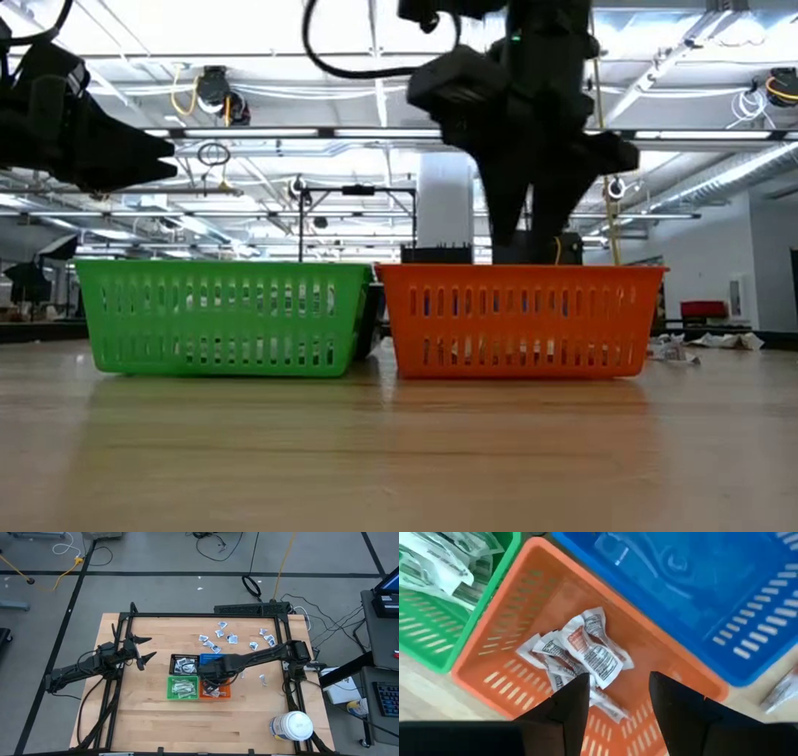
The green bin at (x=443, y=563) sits 0.134 metres from the camera.
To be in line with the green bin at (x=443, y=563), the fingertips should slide 0.115 metres to the left.
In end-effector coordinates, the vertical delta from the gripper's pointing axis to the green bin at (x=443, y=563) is 0.060 metres up.
